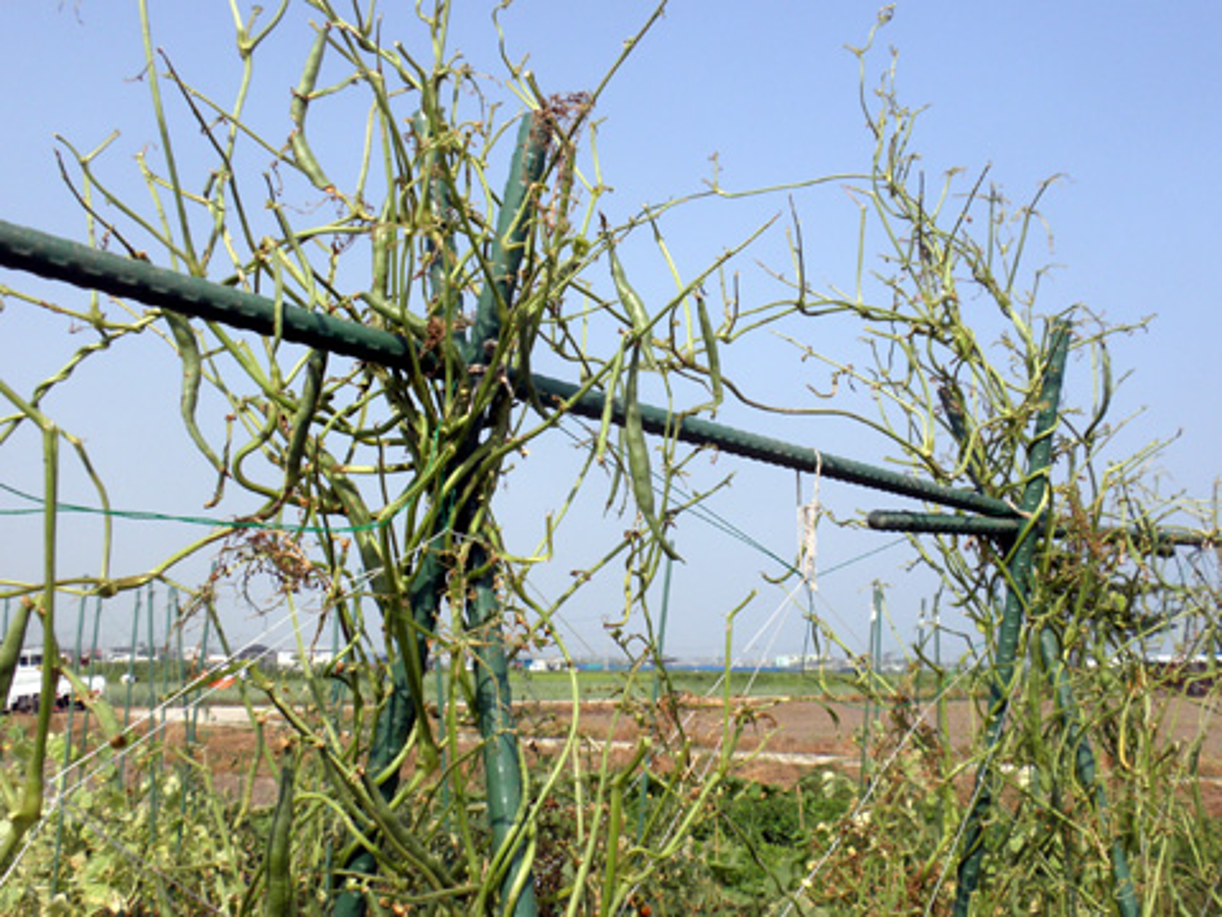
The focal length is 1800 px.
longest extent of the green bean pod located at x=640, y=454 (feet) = 0.5
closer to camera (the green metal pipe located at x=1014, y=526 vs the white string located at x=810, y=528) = white string
